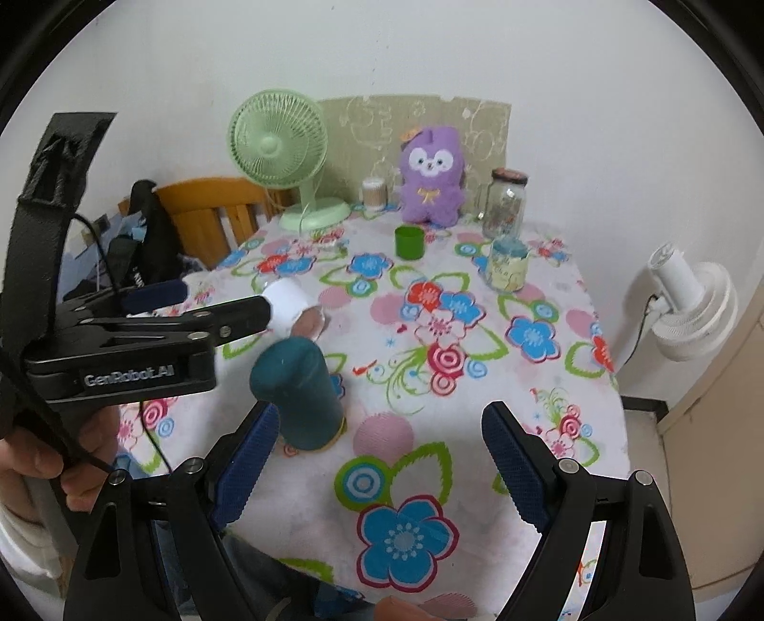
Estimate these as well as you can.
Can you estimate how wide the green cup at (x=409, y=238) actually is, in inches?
2 in

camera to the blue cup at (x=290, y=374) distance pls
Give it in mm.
200 mm

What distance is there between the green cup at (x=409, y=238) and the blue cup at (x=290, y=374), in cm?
35 cm

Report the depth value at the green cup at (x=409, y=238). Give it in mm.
474 mm

